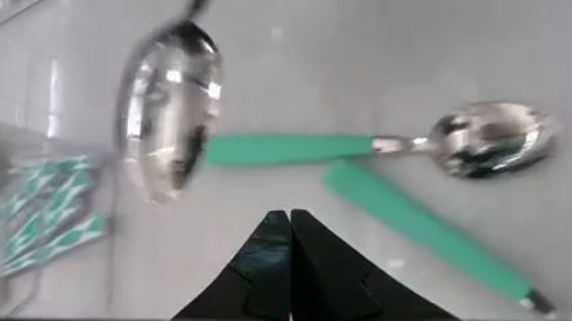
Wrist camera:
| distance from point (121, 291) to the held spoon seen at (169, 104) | 21.7 centimetres |
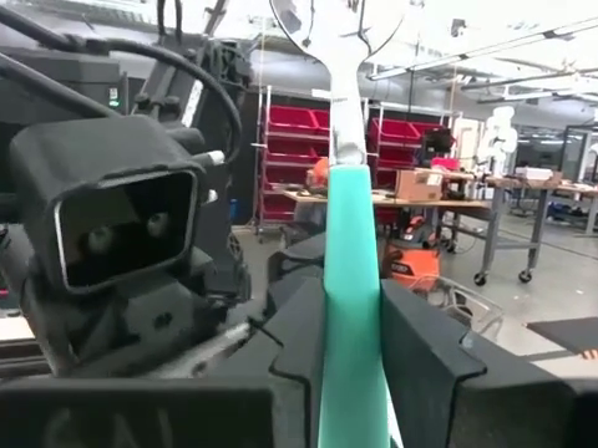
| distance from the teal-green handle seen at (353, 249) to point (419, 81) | 569.7 centimetres |
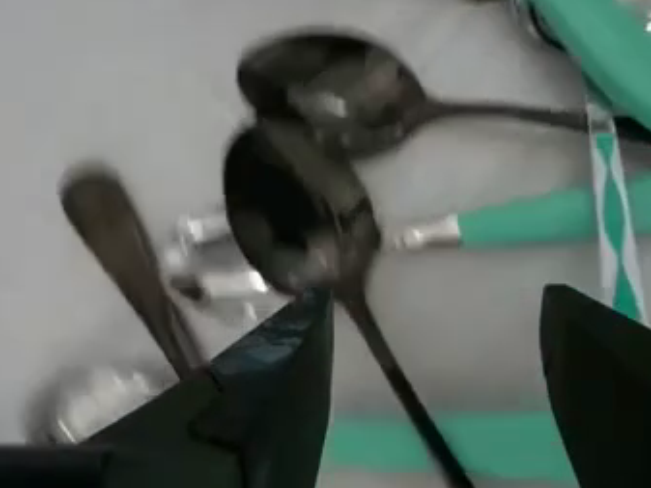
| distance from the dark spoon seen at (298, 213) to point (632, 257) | 8.8 centimetres |
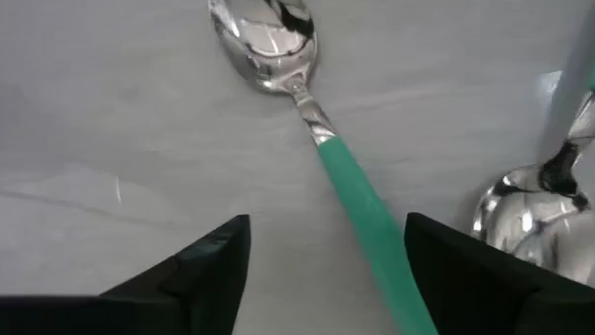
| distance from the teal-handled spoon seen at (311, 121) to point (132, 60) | 9.0 centimetres |
